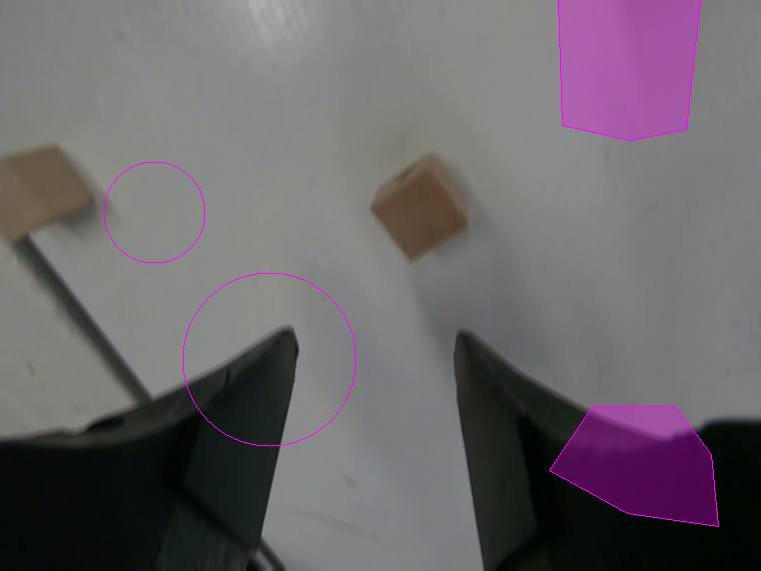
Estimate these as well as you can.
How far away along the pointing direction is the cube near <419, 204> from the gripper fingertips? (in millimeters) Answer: 62 mm
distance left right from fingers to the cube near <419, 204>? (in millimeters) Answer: 16 mm right
